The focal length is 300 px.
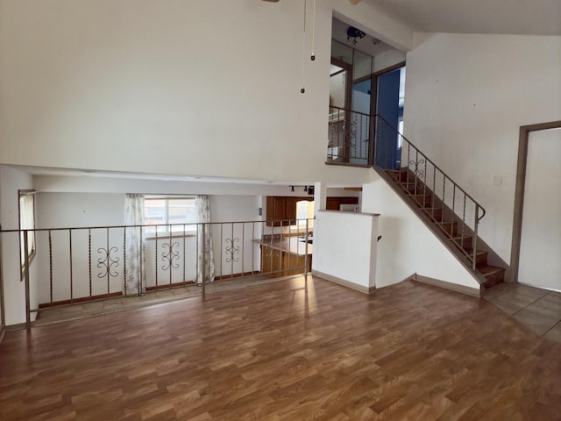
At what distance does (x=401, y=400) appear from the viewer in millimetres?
2053

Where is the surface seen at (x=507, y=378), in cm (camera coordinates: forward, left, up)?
(232, -175, -129)

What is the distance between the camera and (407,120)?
6.25m

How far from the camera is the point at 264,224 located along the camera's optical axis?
27.9 feet

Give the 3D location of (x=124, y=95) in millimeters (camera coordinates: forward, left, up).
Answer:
(3199, 1655, 1226)

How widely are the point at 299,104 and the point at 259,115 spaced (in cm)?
74

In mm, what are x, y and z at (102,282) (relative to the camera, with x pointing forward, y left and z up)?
(6992, 4126, -1681)

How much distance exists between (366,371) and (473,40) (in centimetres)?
573

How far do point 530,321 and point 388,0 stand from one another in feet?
16.8

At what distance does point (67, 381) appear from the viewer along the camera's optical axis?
2164 mm

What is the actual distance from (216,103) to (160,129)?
0.76 metres

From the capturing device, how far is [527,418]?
1914mm

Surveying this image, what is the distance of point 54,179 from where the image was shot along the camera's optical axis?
5270 mm

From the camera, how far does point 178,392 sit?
2.08m

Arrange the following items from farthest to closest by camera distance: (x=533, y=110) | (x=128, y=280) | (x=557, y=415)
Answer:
(x=128, y=280) > (x=533, y=110) > (x=557, y=415)

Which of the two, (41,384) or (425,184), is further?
(425,184)

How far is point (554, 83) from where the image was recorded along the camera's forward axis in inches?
169

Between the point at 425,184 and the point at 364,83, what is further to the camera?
the point at 364,83

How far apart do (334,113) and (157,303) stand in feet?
19.7

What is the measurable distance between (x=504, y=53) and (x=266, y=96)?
13.0 feet

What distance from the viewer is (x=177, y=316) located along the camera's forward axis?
10.8 feet

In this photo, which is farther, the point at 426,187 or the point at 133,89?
the point at 426,187

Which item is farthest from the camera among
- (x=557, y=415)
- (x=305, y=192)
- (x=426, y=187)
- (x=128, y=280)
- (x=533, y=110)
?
(x=305, y=192)
